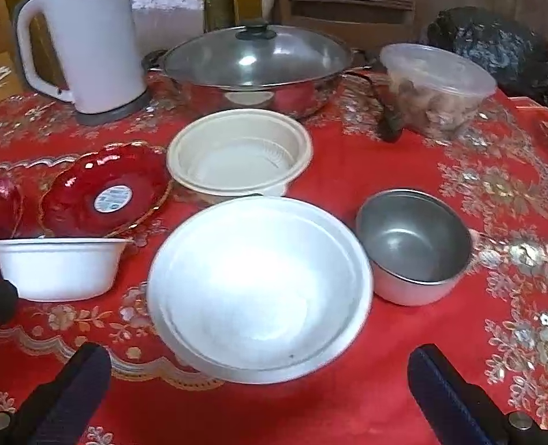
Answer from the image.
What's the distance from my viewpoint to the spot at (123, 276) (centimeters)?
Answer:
30.5 centimeters
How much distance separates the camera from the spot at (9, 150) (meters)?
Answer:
0.487 meters
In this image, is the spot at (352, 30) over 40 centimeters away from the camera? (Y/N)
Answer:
Y
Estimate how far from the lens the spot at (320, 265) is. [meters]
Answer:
0.279 meters
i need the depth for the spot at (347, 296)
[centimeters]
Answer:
24.3 centimeters
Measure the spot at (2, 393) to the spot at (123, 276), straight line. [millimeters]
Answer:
164 millimeters
